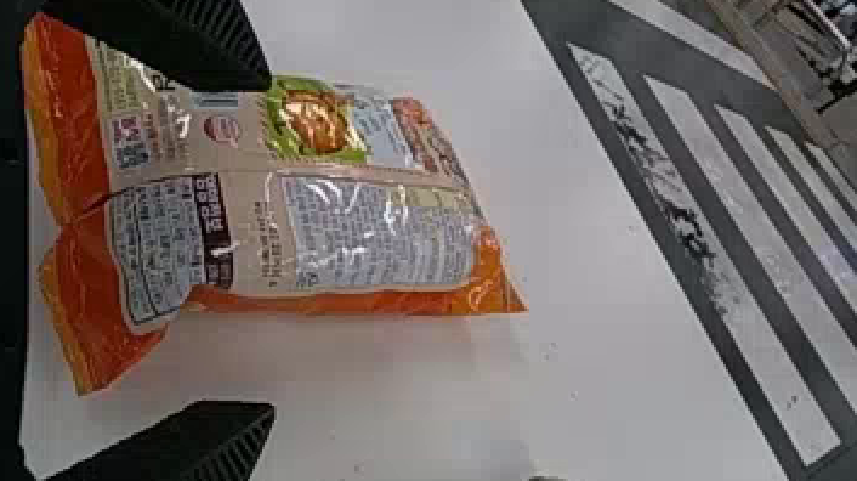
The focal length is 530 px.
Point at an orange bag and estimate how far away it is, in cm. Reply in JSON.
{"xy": [277, 202], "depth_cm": 21.7}
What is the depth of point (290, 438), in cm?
23.8
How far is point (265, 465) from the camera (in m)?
0.23
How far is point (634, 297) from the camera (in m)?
0.46
